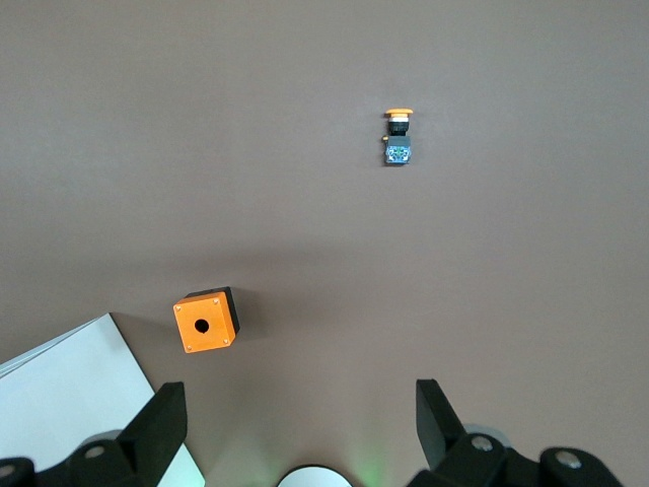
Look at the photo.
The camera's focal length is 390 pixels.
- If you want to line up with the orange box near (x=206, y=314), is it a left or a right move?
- Left
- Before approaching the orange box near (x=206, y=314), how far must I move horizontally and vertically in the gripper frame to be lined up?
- Left: 16.3 centimeters / down: 9.0 centimeters
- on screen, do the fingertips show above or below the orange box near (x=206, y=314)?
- Below
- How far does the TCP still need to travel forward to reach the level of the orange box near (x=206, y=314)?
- Approx. 40.9 centimeters
